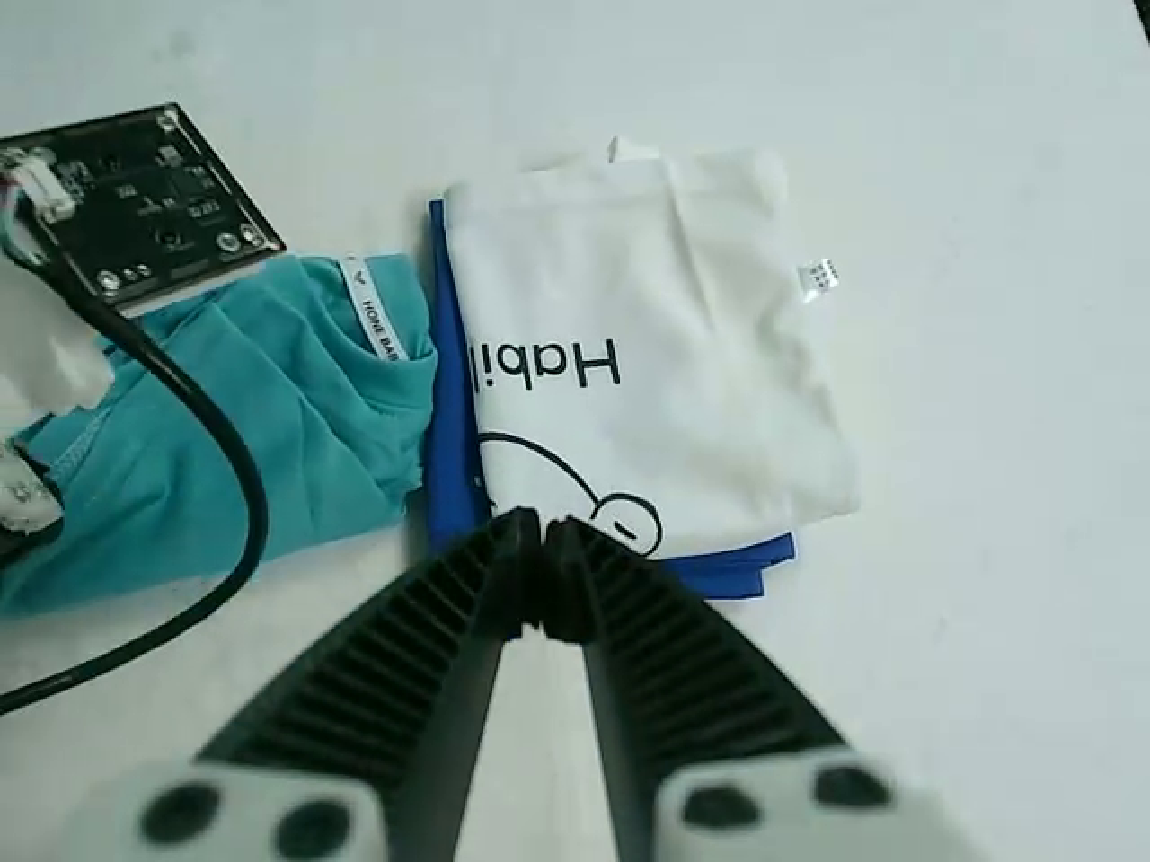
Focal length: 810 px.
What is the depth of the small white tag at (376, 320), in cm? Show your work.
True size ≈ 4.5 cm
Endpoints: (348, 257), (393, 359)
Size in pixels = √((393 - 348)² + (359 - 257)²) = 111 px
Depth = focal length × true size / size in pixels = 810 × 4.5 / 111 = 32.8 cm
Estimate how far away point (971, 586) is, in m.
0.36
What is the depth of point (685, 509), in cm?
30.5
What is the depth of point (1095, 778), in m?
0.34
